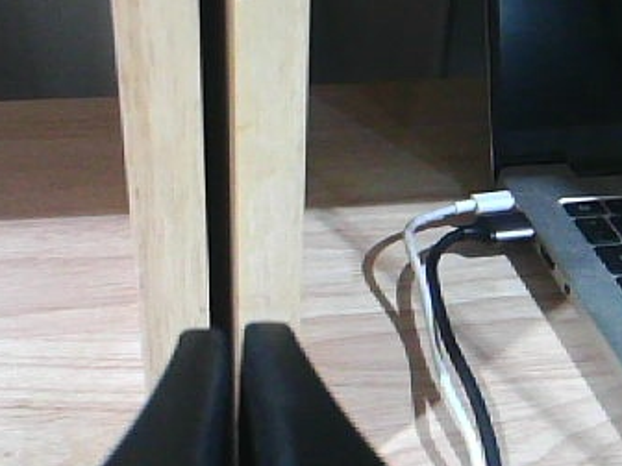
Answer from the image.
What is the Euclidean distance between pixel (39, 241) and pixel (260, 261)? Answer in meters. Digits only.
0.236
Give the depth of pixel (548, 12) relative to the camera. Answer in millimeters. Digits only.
424
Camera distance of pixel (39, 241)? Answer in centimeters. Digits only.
39.7
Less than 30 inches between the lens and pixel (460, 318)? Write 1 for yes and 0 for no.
1
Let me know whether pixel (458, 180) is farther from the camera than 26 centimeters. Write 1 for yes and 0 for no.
1
